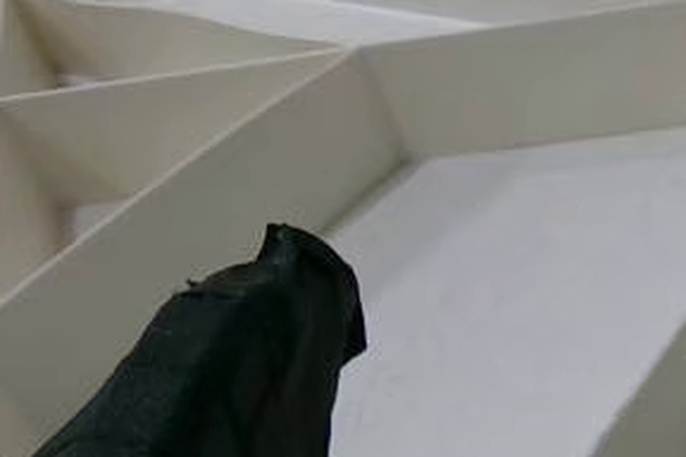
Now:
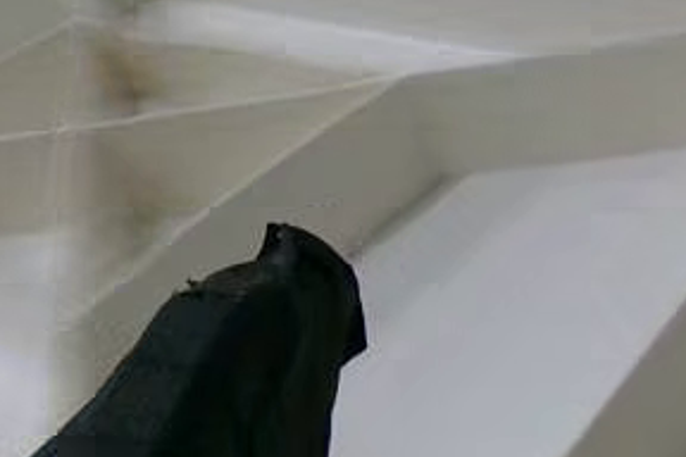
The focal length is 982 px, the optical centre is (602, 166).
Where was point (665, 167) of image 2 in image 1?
[653, 149]
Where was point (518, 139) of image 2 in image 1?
[490, 117]
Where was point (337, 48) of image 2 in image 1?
[289, 17]
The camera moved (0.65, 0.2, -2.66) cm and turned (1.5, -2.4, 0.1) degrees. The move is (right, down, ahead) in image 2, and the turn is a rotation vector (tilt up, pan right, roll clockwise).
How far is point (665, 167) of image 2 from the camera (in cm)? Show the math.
Match in image 1: (653, 149)
Lens distortion: small
With the camera's turn undone = (653, 149) rotated by (-1.5, 2.4, -0.1) degrees = (694, 175)
Parallax in x = 694 - 665 = 29 px
Pixels from centre = 694 - 602 = 92 px
Depth = (focal length * move right - pixels from centre * move ahead) / parallax = (982 * 0.65 - 92 * (-2.66)) / 29 = (638.3 - (-244.72)) / 29 = 883.02 / 29 = 30.4 cm
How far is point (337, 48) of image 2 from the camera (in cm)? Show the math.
Match in image 1: (289, 17)
Lens distortion: small
With the camera's turn undone = (289, 17) rotated by (-1.5, 2.4, -0.1) degrees = (335, 45)
Parallax in y = 45 - 48 = -3 px, too small to triangulate
Depth ≈ 40.9 cm
